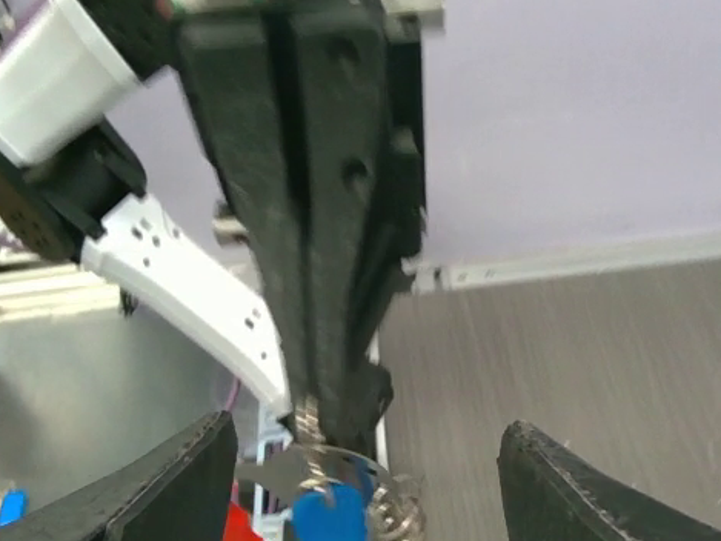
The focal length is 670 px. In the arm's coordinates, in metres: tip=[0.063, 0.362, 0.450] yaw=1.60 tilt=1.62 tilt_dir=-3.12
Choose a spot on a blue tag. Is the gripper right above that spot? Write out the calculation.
Blue tag: pixel (329, 524)
Spot straight below the gripper: below the image
Error right in the image ≈ -0.017 m
Error up in the image ≈ 0.009 m
Image right, in the arm's axes = (cos(yaw), sin(yaw)) = (cos(1.60), sin(1.60)) = (-0.029, 1.000)
Image up, in the arm's axes = (-sin(yaw), cos(yaw)) = (-1.000, -0.029)
Move = error right × image right + error up × image up = -0.017 × (-0.029, 1.000) + 0.009 × (-1.000, -0.029) = (-0.009, -0.017) m
Target = tip + move = (0.063, 0.362) + (-0.009, -0.017) = (0.054, 0.345) m
Length of the move = √((-0.009)² + (-0.017)²) = 0.019 m
Lined up (within 0.02 m)? 0.019 < 0.02, so yes
